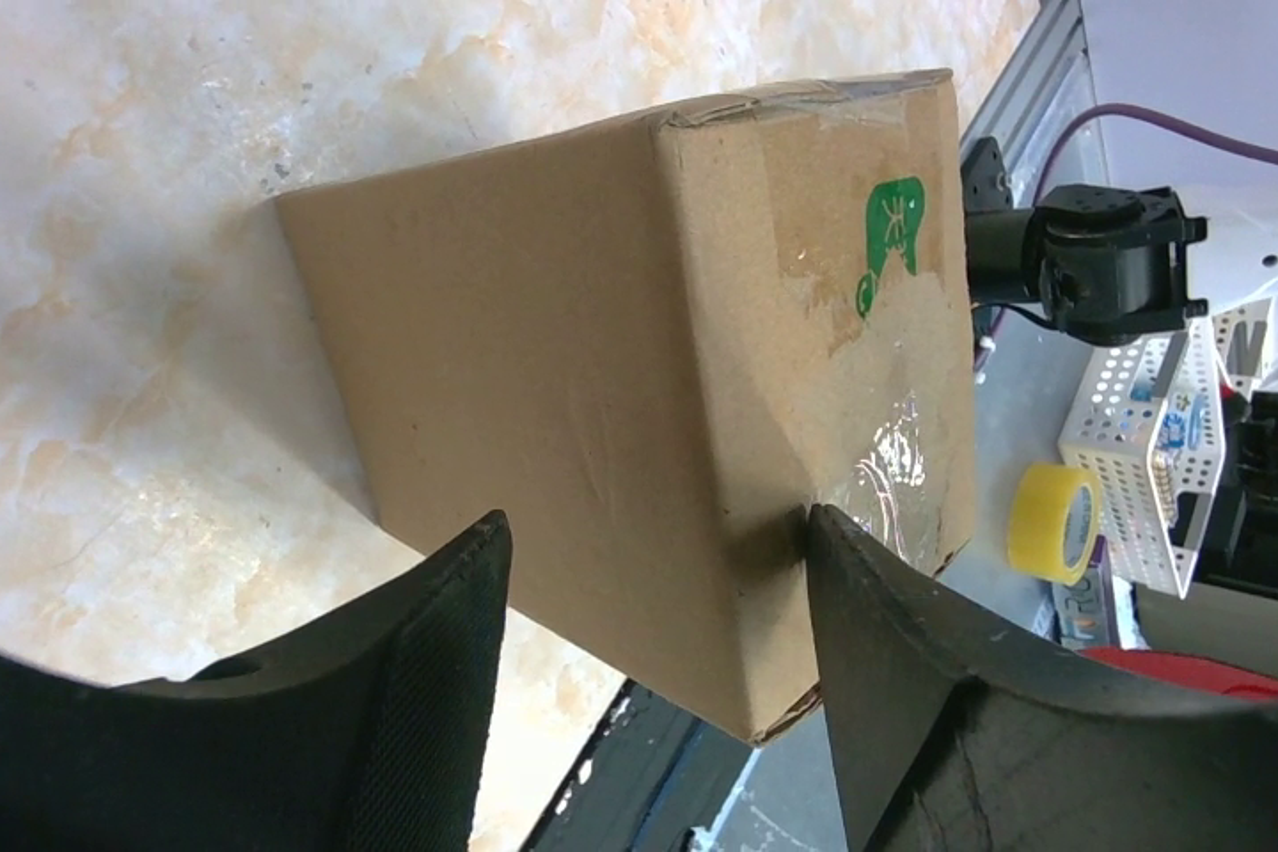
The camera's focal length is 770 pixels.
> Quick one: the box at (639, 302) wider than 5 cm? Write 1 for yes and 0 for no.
1
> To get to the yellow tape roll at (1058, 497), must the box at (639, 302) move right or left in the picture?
right
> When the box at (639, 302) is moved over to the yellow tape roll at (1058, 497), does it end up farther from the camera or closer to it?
farther
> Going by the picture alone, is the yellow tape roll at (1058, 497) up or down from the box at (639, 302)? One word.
down
